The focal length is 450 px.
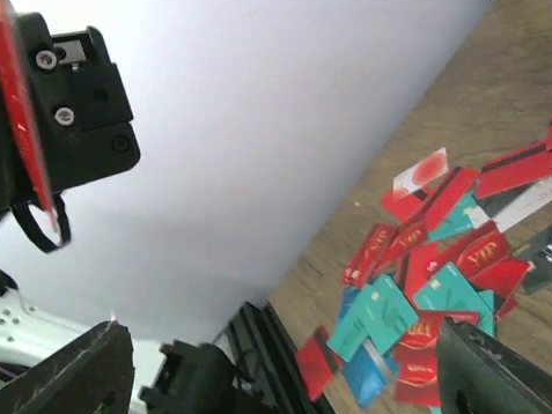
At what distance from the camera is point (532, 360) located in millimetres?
327

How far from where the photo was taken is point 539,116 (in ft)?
1.569

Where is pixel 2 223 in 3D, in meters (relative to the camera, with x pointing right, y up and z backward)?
(-0.419, -0.025, -0.689)

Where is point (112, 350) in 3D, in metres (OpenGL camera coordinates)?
(-0.030, -0.027, -0.084)

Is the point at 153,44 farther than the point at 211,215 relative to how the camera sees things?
No

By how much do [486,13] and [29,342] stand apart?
2.659 ft

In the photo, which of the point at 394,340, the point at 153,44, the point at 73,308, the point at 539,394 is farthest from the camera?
the point at 73,308

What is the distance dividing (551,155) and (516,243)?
0.326 feet

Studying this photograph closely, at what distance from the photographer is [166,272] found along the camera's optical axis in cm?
76.6

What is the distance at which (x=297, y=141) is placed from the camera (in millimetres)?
774

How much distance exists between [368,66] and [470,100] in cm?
21.8

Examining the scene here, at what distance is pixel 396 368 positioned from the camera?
1.397 ft

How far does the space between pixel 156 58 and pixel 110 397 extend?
68.4 centimetres

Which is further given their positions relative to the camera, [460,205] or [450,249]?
[460,205]

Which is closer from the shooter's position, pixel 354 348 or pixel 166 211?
pixel 354 348

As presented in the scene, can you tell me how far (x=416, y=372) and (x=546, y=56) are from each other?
40.8cm

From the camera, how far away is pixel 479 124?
1.841ft

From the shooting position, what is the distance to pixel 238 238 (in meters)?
0.783

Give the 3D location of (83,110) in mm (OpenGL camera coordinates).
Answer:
(-78, 39, -182)

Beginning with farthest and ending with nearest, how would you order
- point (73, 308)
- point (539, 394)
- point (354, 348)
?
point (73, 308) → point (354, 348) → point (539, 394)

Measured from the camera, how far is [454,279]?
1.421ft

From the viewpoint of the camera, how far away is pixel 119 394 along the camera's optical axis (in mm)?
88

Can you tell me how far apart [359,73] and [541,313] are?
1.767 feet
